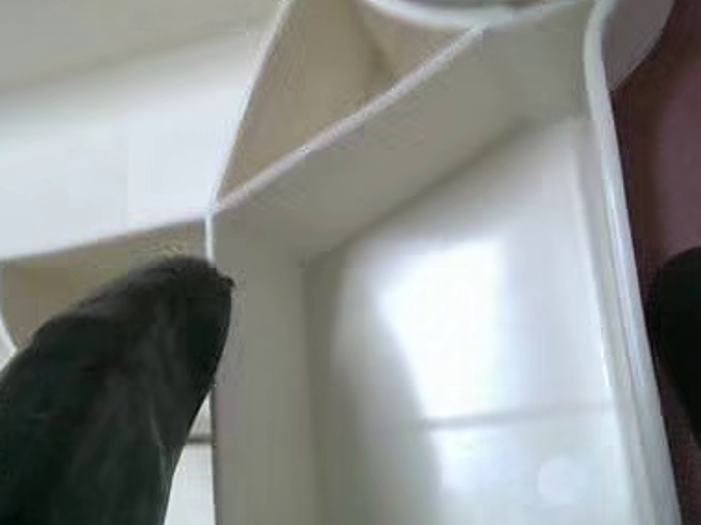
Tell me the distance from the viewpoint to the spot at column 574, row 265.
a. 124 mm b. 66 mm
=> a. 124 mm
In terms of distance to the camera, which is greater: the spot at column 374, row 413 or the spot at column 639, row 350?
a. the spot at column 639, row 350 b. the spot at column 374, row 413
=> b. the spot at column 374, row 413
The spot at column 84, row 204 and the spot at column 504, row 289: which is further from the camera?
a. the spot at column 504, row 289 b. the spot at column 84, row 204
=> b. the spot at column 84, row 204
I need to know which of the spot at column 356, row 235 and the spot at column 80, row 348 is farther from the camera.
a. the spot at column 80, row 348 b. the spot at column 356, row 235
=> b. the spot at column 356, row 235
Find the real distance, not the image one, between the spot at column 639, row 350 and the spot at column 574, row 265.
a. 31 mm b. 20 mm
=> a. 31 mm
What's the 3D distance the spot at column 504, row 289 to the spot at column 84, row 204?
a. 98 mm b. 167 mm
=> a. 98 mm
